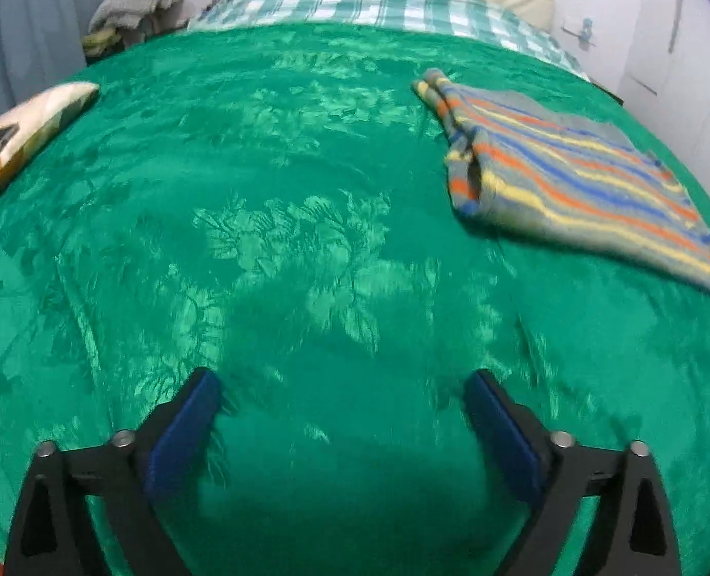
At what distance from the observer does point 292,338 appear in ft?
0.358

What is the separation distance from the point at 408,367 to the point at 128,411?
0.102 metres

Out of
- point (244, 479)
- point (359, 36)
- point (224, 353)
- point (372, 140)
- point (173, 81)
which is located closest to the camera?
point (244, 479)

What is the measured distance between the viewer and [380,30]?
56.5 cm

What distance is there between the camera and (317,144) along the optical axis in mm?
186

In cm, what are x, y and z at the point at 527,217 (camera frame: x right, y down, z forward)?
(8.8, -3.5, 14.1)

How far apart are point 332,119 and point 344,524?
0.236 meters

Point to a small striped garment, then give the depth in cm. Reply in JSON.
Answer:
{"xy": [581, 186], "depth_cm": 17.3}

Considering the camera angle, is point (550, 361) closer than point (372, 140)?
Yes

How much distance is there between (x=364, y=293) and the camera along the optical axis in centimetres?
12.3

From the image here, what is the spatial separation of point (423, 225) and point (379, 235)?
0.024 metres

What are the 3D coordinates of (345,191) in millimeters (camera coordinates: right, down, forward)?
(-5, -50, 159)

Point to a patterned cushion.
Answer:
(26, 129)

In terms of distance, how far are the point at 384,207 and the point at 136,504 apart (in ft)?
0.502

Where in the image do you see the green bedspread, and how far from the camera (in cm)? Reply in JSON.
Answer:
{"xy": [294, 231], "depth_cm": 13.9}

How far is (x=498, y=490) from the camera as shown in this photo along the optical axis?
82 millimetres

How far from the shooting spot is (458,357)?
110 mm

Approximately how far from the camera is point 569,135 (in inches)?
9.41

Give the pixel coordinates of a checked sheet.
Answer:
(370, 0)

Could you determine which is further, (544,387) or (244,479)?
(544,387)

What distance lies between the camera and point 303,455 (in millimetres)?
86
